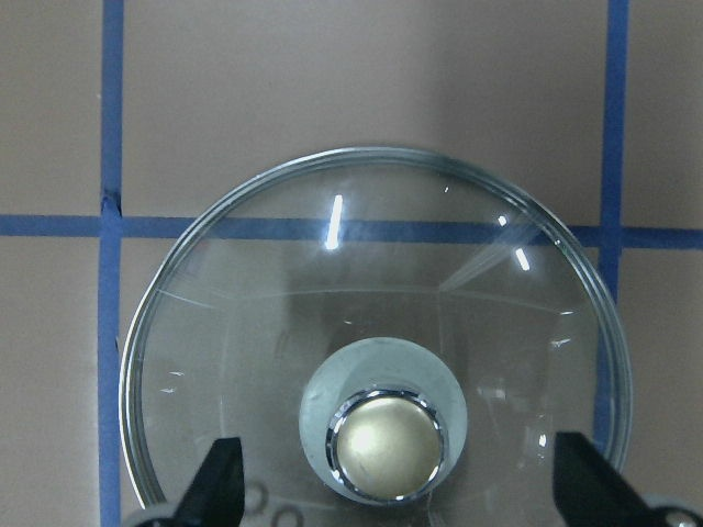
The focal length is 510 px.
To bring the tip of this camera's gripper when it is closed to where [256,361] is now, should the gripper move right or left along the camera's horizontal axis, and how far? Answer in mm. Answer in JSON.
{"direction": "left", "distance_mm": 60}

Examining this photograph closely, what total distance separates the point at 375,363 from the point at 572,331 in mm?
107

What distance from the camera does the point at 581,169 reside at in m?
0.24

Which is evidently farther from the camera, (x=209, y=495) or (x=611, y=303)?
(x=611, y=303)

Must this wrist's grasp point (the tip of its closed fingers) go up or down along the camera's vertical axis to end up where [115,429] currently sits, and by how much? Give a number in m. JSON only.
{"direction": "down", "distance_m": 0.022}

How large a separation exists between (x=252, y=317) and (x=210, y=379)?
3.6 cm

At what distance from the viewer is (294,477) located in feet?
0.81

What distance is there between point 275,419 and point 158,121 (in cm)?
15.2

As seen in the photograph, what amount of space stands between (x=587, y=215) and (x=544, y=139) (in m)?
0.04

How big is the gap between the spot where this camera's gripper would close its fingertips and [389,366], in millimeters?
41

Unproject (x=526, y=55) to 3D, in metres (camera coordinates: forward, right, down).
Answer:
(0.239, 0.080, -0.098)

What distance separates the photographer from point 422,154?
240 mm

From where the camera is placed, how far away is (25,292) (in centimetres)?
24.0

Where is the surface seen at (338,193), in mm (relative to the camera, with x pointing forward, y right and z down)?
(240, -8, -33)

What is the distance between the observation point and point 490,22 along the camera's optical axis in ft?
0.78

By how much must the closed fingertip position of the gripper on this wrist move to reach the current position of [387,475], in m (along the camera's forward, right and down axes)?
(0.020, -0.001, 0.018)

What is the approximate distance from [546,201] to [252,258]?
0.467 ft

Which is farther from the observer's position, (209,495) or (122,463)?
(122,463)

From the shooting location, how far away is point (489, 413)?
246 mm

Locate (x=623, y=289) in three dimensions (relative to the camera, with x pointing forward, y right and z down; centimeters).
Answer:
(24.4, 12.8, 1.3)

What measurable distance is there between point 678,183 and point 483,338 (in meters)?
0.12

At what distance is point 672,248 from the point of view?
244 mm

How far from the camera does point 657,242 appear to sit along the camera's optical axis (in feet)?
0.80

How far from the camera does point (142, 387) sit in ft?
0.80
